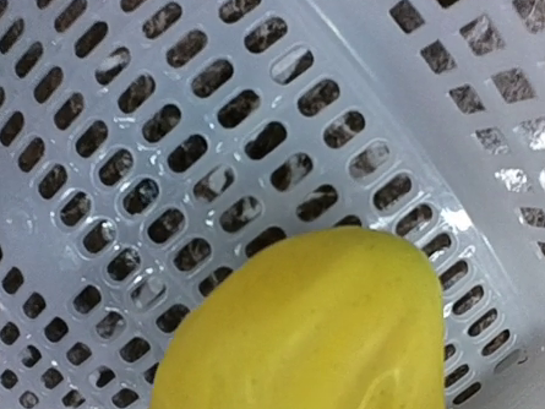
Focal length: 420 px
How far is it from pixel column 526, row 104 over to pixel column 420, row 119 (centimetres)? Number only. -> 2.8
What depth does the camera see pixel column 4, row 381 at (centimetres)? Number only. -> 11.0
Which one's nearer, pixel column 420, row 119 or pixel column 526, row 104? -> pixel column 526, row 104
